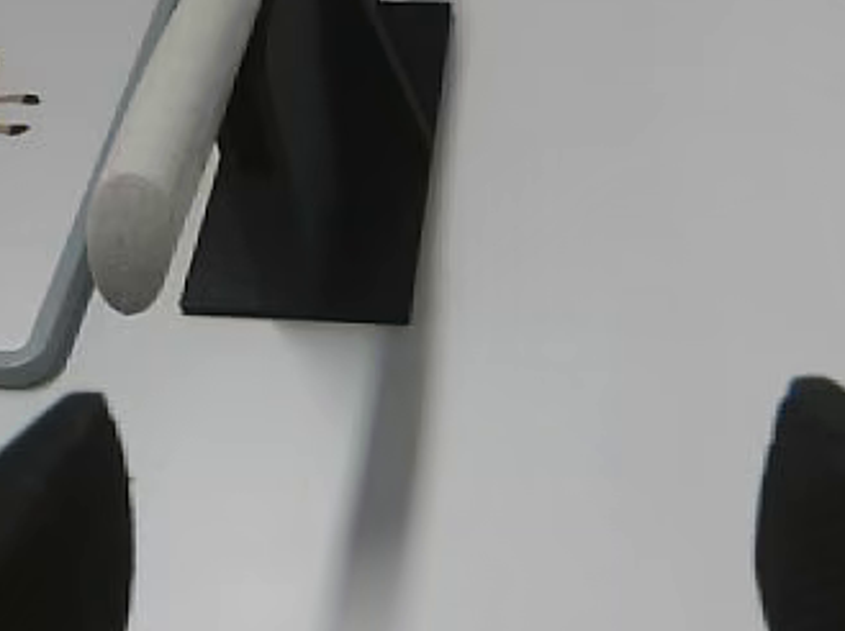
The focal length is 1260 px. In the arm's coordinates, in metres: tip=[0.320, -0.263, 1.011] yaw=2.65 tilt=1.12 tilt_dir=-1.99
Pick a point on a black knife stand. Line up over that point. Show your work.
Black knife stand: at (317, 93)
Where the gripper would land: below the picture
Offset right in the picture ≈ -0.063 m
Offset up in the picture ≈ 0.225 m
Picture right, in the arm's axes = (cos(yaw), sin(yaw)) = (cos(2.65), sin(2.65)) = (-0.882, 0.472)
Picture up, in the arm's axes = (-sin(yaw), cos(yaw)) = (-0.472, -0.882)
Move = offset right * picture right + offset up * picture up = -0.063 * (-0.882, 0.472) + 0.225 * (-0.472, -0.882) = (-0.051, -0.228) m
Goal = tip + move = (0.320, -0.263) + (-0.051, -0.228) = (0.269, -0.491) m
Distance to move = sqrt((-0.051)^2 + (-0.228)^2) = 0.234 m
Lined up to begin with (within 0.02 m)? 0.234 >= 0.02, so no
